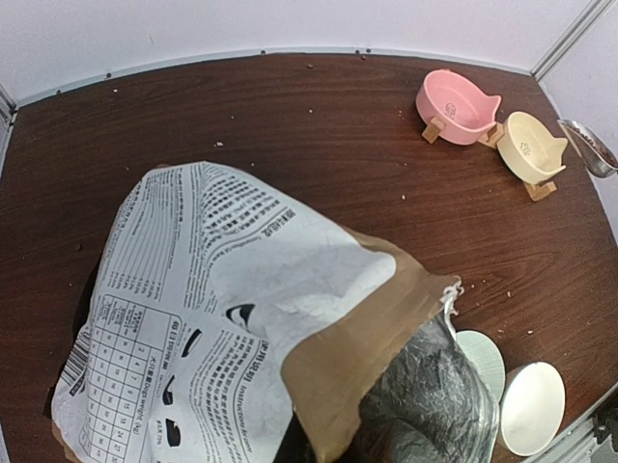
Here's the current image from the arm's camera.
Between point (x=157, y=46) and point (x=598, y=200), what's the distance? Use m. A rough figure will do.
approx. 0.91 m
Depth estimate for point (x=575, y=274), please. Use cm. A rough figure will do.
approx. 44 cm
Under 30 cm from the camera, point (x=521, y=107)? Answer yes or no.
no
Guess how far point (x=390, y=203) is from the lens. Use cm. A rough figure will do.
approx. 41 cm
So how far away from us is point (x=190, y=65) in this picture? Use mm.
approx. 440 mm
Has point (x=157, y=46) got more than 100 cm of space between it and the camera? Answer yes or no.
no
